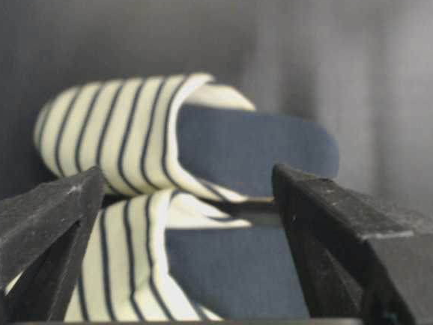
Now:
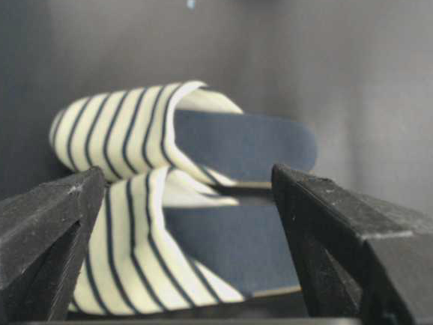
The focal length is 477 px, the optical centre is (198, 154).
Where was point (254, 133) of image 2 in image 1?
[267, 137]
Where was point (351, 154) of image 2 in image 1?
[377, 162]
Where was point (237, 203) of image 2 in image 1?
[247, 224]
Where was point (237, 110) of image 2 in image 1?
[248, 106]
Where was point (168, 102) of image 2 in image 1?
[170, 103]
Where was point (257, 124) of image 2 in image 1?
[271, 125]
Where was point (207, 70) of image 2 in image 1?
[212, 53]
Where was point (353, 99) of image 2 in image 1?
[379, 93]
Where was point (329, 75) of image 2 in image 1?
[352, 62]
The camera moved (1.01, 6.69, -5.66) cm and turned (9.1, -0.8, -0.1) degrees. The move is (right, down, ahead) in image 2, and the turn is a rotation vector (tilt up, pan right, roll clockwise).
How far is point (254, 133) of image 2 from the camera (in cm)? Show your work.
In image 1: (267, 137)
Lens distortion: small
Corrected for the turn = (267, 137) rotated by (-9.1, 0.8, 0.1) degrees = (274, 213)
Disparity in y = 213 - 133 = 80 px
Pixels from centre = 213 - 154 = 59 px
Depth = (focal length × move down - pixels from centre × move ahead) / disparity = (477 × 6.69 - 59 × (-5.66)) / 80 = (3191.13 - (-333.94)) / 80 = 3525.07 / 80 = 44.1 cm
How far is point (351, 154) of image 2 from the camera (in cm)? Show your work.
In image 1: (377, 162)
Lens distortion: small
Corrected for the turn = (377, 162) rotated by (-9.1, 0.8, 0.1) degrees = (387, 239)
Disparity in y = 239 - 154 = 85 px
Pixels from centre = 239 - 154 = 85 px
Depth = (focal length × move down - pixels from centre × move ahead) / disparity = (477 × 6.69 - 85 × (-5.66)) / 85 = (3191.13 - (-481.1)) / 85 = 3672.23 / 85 = 43.2 cm
